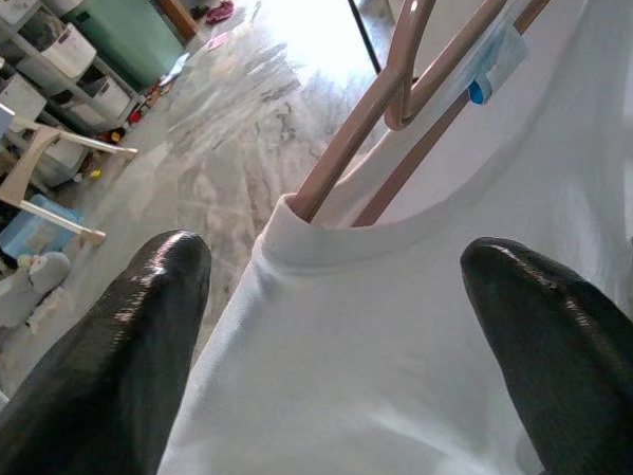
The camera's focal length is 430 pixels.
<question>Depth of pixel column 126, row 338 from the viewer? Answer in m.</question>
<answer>0.063 metres.</answer>
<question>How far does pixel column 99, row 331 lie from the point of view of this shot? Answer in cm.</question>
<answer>The camera is 6.3 centimetres from pixel column 99, row 331.</answer>
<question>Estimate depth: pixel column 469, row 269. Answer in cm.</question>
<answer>It's 10.4 centimetres away.</answer>
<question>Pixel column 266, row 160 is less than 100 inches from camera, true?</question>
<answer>yep</answer>
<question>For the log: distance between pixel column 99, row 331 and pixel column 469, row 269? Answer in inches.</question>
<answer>The distance is about 3.2 inches.</answer>
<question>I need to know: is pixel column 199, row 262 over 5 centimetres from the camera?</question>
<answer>yep</answer>
